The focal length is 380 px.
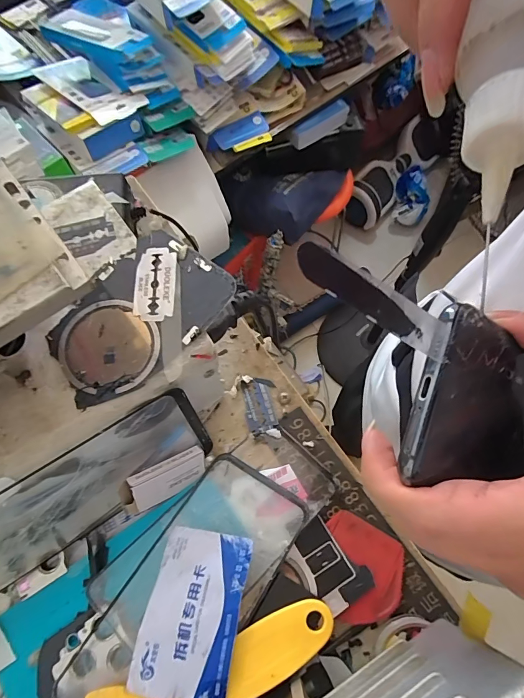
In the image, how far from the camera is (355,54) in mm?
996

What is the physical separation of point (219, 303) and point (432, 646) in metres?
0.20

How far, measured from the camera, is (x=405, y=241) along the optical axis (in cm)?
162.4

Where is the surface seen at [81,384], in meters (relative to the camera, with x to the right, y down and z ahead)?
(-0.092, 0.021, 0.196)

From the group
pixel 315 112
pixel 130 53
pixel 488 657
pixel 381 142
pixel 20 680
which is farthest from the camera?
pixel 381 142

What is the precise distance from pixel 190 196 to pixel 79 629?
828 mm

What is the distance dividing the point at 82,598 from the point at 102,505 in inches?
2.12

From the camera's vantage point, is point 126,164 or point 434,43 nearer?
point 434,43

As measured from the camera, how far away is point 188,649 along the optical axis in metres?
0.18

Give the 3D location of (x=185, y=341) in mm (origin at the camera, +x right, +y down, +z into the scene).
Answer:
(-40, 0, 204)

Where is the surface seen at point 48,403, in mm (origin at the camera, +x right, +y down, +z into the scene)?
(-108, 31, 194)

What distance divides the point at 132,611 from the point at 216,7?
1001mm

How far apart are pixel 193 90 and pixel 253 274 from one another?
0.47 meters

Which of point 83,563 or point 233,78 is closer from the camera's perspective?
point 83,563

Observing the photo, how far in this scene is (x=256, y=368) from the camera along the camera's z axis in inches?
11.20

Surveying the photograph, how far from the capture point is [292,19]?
907 mm

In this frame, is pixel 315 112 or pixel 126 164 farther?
pixel 315 112

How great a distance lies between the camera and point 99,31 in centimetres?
81.6

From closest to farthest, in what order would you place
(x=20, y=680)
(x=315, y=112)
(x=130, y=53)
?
1. (x=20, y=680)
2. (x=130, y=53)
3. (x=315, y=112)

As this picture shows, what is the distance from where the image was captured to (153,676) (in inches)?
6.94

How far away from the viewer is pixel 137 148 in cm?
83.0

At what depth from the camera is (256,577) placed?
0.21 m

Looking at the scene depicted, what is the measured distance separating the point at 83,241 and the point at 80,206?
0.079ft
